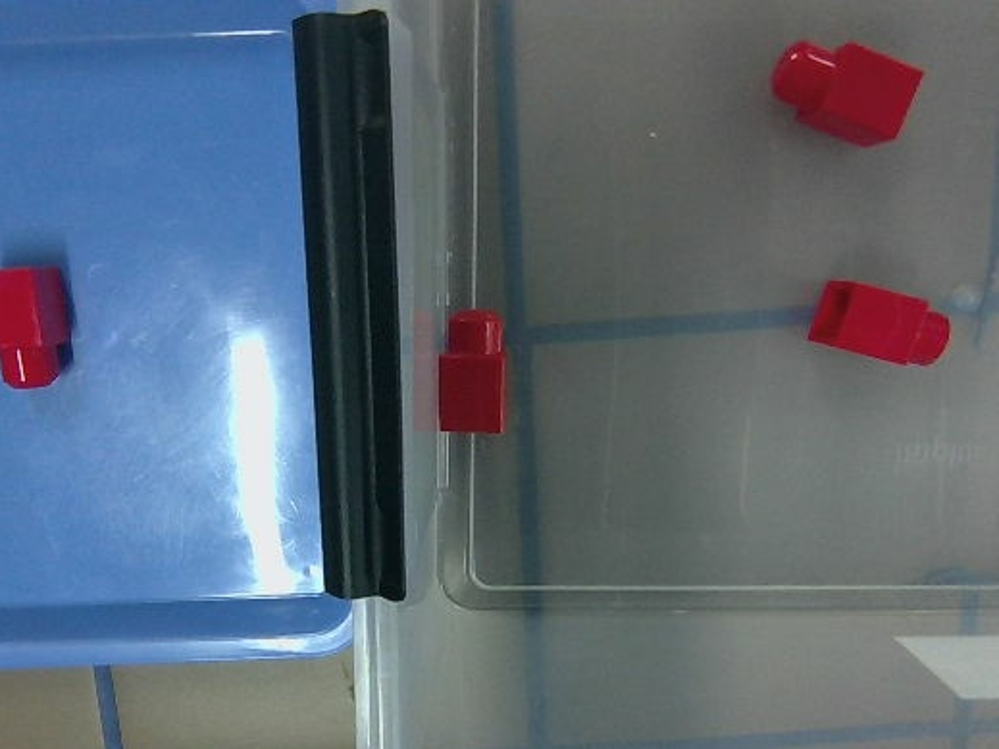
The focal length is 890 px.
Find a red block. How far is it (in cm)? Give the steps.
Pixel: (849, 91)
Edge pixels: (780, 63), (907, 114)
Apparent span = sqrt((907 - 780)**2 + (114 - 63)**2) = 137 px
Physical span ~ 6.1 cm
Distance from the camera = focal length * physical span / apparent span = 890 * 6.1 / 137 = 39.6 cm
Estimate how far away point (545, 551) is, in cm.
47.9
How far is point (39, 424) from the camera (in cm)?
46.6
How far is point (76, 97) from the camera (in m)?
0.431
